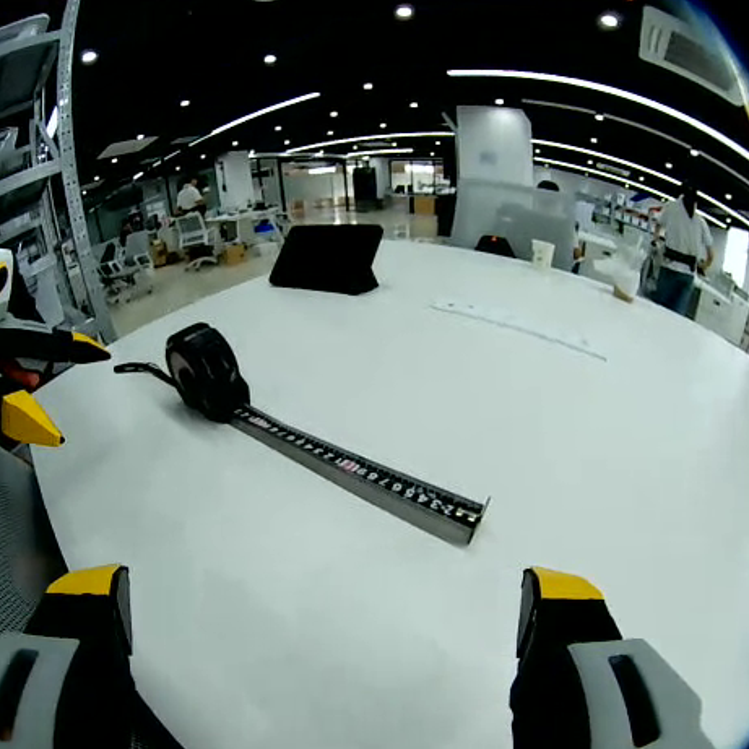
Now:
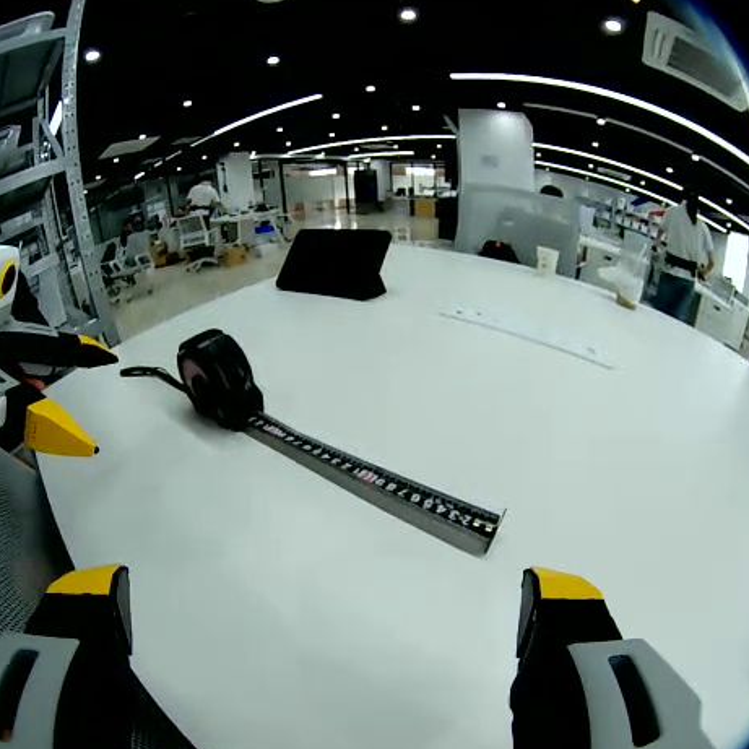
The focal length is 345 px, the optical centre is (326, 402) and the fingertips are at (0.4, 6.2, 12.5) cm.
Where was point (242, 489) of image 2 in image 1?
[229, 482]
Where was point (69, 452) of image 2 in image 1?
[39, 441]
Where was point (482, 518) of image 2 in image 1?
[465, 507]
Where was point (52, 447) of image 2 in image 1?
[25, 436]
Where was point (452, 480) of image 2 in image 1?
[436, 470]
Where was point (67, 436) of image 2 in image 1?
[34, 424]
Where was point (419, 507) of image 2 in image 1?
[401, 497]
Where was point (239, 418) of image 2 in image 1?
[225, 410]
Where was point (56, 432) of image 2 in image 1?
[25, 421]
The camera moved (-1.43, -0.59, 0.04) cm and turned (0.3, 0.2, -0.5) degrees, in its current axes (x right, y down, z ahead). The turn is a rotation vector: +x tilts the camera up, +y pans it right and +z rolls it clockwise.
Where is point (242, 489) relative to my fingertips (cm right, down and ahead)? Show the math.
In image 1: (229, 482)
Lens distortion: too large to triangulate
Estimated depth ≈ 25.9 cm
Right of the camera ≈ -6.6 cm
Down from the camera ≈ 6.9 cm
From the fingertips = (right, down, depth) − fingertips = (-6.6, 6.9, 25.9) − (0.4, 6.2, 12.5) = (-7.0, 0.7, 13.4) cm
If I closed now, would that point be between the fingertips? no
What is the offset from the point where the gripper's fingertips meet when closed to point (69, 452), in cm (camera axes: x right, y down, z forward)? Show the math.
In image 1: (39, 441)
Lens distortion: too large to triangulate
Estimated depth ≈ 15.3 cm
Right of the camera ≈ -14.5 cm
Down from the camera ≈ 2.8 cm
From the fingertips = (right, down, depth) − fingertips = (-14.5, 2.8, 15.3) − (0.4, 6.2, 12.5) = (-14.9, -3.4, 2.8) cm
If I closed now, would that point be between the fingertips? no
